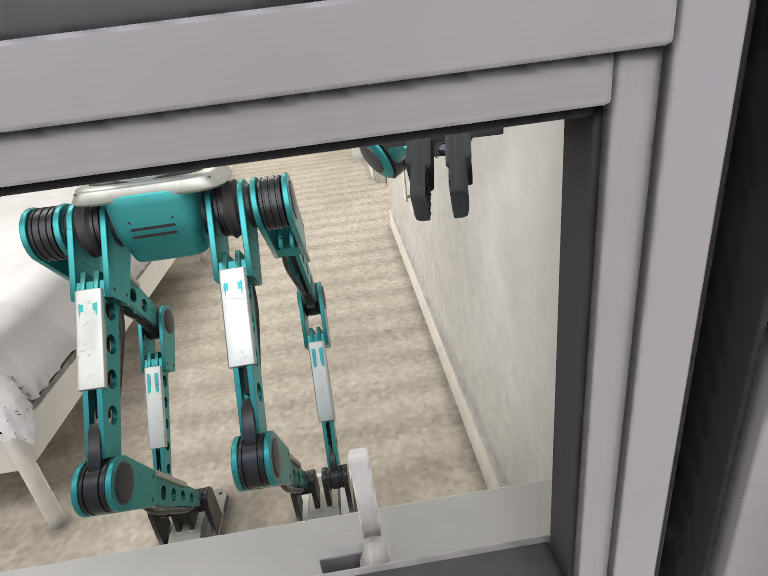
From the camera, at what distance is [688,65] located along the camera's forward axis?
0.596 ft

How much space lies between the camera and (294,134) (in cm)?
18.2

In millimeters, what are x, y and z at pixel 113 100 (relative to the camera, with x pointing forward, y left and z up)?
(167, 87, 60)

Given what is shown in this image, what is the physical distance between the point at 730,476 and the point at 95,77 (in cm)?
33.7

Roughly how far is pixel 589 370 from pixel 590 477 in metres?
0.065

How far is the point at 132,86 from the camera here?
0.166 meters

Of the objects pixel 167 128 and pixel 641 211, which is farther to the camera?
pixel 641 211

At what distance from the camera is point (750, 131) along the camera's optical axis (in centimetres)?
22.3

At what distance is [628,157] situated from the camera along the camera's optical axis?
0.652 ft

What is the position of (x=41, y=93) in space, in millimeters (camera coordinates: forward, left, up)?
(164, 108, 61)

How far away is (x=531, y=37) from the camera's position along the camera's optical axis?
0.173m

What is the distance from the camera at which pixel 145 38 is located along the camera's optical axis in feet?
0.528

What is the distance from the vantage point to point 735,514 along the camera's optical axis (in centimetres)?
27.6

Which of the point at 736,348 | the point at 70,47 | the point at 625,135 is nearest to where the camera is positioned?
the point at 70,47

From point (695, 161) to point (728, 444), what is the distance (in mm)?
157

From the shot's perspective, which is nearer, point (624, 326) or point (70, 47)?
point (70, 47)

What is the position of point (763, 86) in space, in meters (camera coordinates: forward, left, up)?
(0.212, -0.155, 0.082)

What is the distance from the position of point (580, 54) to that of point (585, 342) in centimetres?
12.4

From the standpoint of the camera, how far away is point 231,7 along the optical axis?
190 mm

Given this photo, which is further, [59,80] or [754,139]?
[754,139]

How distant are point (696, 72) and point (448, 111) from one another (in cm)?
8.8

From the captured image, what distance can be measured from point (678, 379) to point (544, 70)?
6.10 inches

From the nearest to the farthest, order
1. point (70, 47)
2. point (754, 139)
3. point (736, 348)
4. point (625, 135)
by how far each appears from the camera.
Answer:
point (70, 47), point (625, 135), point (754, 139), point (736, 348)
